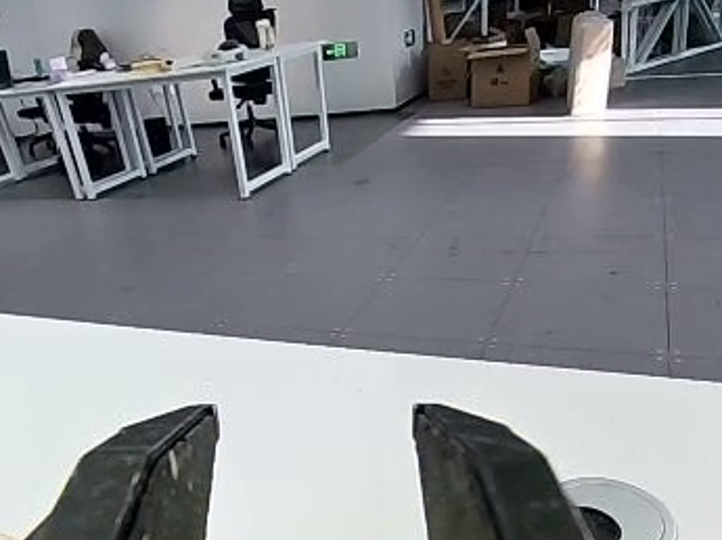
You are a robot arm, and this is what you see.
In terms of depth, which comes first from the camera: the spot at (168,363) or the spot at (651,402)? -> The spot at (651,402).
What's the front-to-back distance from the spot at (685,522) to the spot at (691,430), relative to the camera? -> 5.9cm.
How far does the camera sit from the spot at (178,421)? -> 8.1cm.
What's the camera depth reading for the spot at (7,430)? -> 41.5cm.
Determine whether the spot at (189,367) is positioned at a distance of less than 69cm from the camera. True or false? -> True.
